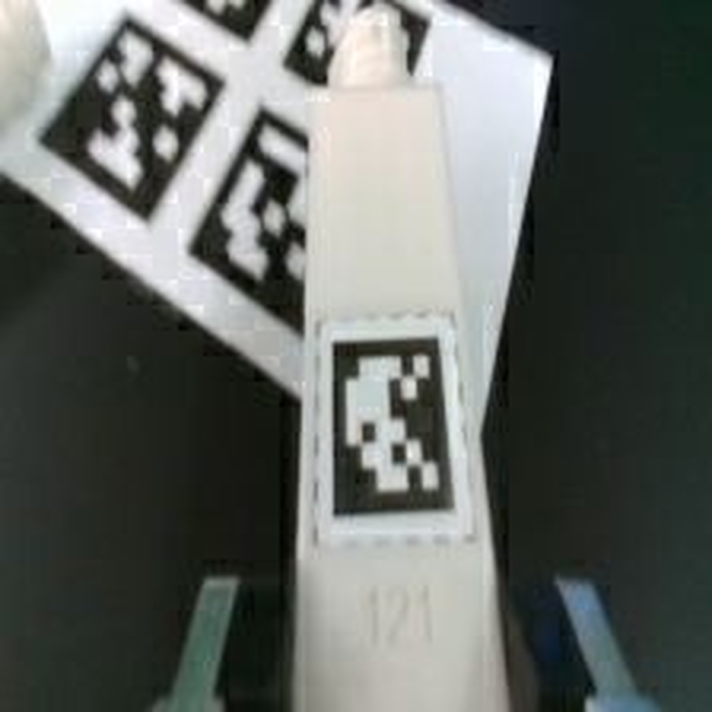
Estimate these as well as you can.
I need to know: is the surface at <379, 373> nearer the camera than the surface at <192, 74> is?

yes

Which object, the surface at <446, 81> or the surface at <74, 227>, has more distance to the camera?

the surface at <446, 81>

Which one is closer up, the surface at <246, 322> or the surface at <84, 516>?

the surface at <84, 516>

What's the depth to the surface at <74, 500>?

approximately 13.3 centimeters

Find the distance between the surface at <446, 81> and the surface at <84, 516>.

approximately 15.6 centimeters

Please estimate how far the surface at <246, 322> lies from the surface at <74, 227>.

approximately 6.0 centimeters

